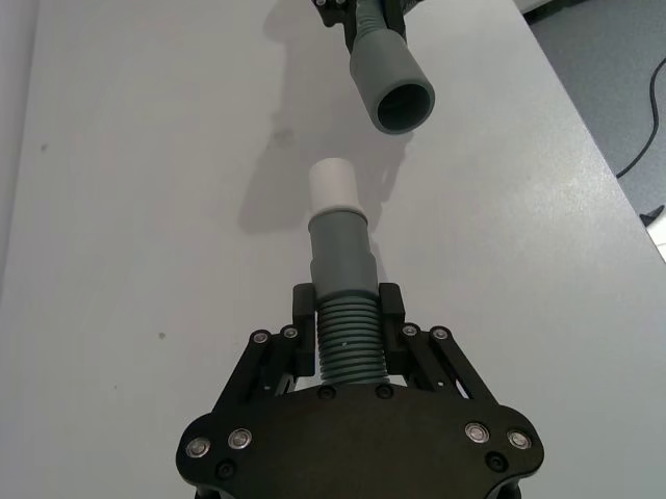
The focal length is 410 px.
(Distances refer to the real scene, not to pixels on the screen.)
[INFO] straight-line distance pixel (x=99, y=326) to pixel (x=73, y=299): 0.04 meters
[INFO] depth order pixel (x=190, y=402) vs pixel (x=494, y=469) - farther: pixel (x=190, y=402)
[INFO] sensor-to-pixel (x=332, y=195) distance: 0.17 meters
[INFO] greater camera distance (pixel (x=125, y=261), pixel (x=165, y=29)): pixel (x=165, y=29)
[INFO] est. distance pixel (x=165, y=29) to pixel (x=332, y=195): 0.34 meters
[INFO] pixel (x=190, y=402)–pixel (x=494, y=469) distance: 0.22 meters
